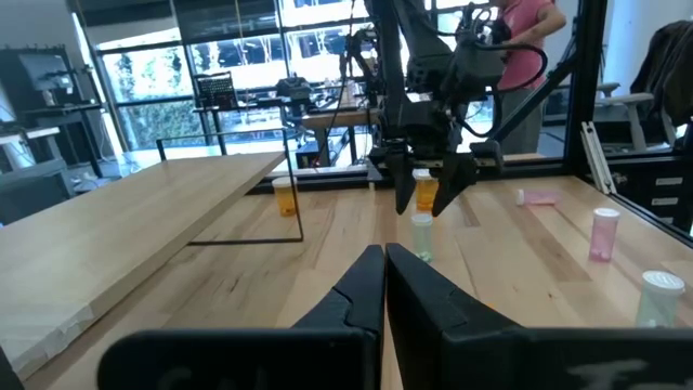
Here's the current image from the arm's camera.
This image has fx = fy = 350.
the pink bottle at x=604, y=223 or the white cap at x=665, y=283 closer to end-of-arm tool - The white cap
